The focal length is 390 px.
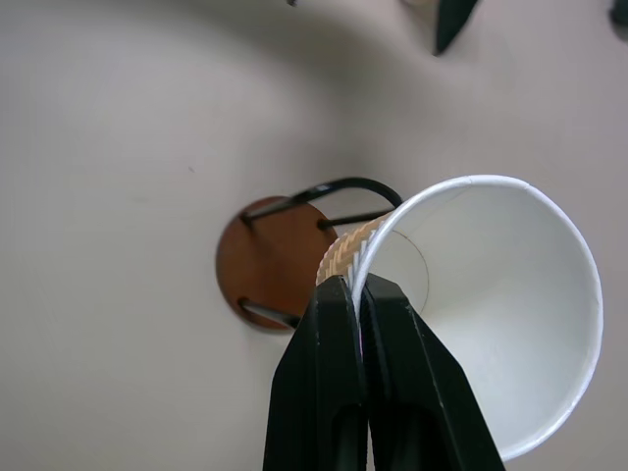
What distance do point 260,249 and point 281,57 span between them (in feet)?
0.515

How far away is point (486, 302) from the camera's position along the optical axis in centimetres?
12.4

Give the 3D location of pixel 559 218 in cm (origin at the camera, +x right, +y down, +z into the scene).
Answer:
(6.0, -0.4, 9.2)

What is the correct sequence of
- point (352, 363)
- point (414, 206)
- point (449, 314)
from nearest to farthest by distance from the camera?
point (352, 363) < point (414, 206) < point (449, 314)

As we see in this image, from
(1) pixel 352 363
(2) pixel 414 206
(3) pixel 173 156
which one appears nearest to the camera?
(1) pixel 352 363

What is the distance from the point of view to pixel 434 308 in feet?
0.490

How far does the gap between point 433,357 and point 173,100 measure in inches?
10.67

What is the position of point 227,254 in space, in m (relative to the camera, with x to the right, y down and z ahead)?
(-0.060, 0.014, 0.286)

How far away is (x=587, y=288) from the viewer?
0.097 m

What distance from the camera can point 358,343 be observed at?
6.7 cm

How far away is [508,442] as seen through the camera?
3.60 inches

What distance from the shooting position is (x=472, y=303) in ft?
0.423

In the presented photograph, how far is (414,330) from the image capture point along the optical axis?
69 mm

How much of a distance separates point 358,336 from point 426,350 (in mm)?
12

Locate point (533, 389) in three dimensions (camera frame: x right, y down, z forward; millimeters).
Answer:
(60, 41, 102)

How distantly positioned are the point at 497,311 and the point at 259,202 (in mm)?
210

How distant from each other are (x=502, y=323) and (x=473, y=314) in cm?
1.2

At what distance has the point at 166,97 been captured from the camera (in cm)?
27.6

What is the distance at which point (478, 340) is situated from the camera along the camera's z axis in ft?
0.402

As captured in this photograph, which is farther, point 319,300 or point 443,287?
point 443,287

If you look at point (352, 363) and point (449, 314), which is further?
point (449, 314)

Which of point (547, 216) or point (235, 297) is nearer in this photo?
point (547, 216)
